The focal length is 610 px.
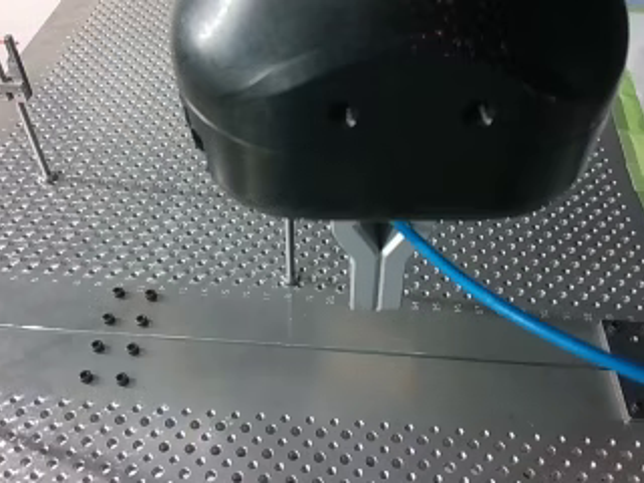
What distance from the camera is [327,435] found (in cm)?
48.0

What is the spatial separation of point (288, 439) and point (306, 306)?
132 mm

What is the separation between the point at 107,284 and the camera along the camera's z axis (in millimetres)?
582

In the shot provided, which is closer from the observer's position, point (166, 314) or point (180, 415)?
point (180, 415)

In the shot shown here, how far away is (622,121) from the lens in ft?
2.576

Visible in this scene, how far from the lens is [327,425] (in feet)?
1.596

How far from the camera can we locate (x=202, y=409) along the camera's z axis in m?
0.494

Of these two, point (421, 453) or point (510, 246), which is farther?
point (510, 246)

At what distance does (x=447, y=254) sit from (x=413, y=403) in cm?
17.6

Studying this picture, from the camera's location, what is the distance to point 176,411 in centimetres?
49.3

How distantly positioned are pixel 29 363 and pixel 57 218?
17.8 centimetres

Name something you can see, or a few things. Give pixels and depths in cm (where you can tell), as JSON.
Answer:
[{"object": "table", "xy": [95, 220], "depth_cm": 64.1}, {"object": "cable", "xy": [540, 327]}]

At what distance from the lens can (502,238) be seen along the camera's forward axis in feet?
2.086

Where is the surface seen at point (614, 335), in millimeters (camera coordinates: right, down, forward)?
(263, 84, 549)

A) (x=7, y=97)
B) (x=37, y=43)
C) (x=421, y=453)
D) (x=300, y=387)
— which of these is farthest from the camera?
(x=37, y=43)

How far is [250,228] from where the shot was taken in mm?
639

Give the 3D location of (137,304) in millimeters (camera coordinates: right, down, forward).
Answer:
(-170, 59, 566)

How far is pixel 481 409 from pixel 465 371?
0.121 ft
